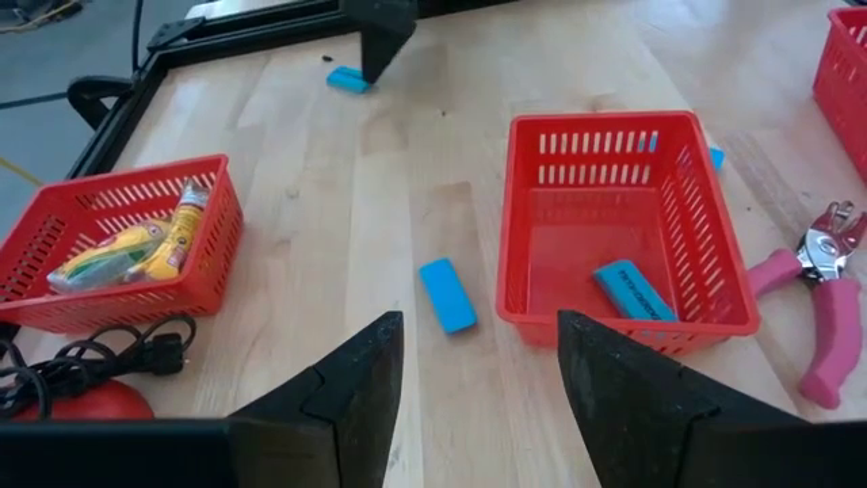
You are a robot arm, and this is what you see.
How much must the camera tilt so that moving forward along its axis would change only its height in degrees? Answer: 39
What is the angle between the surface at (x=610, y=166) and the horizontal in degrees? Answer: 82
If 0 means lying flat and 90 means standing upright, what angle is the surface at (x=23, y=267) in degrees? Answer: 85
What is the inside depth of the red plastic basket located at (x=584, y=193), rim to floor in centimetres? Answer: 5.7
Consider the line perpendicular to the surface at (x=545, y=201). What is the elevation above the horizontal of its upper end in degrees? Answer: 87
